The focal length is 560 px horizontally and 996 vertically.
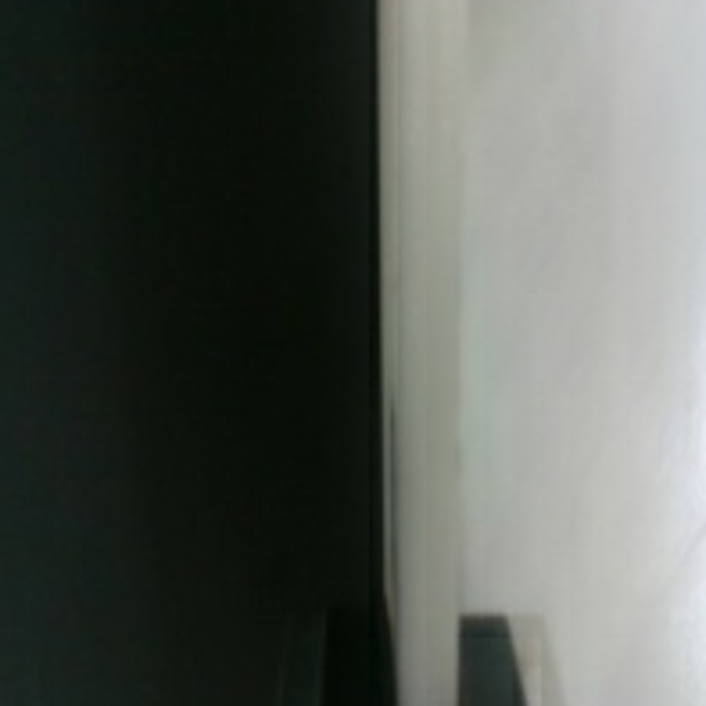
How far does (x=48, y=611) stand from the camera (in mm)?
122

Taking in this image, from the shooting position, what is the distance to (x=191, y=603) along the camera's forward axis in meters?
0.124

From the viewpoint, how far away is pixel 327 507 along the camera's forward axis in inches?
4.88

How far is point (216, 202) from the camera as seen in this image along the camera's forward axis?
0.374 feet

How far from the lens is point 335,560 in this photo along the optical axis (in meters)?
0.126

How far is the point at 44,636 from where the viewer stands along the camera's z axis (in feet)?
0.402

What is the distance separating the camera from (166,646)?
125 millimetres

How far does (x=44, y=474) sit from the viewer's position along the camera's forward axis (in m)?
0.118

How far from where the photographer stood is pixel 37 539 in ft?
0.392
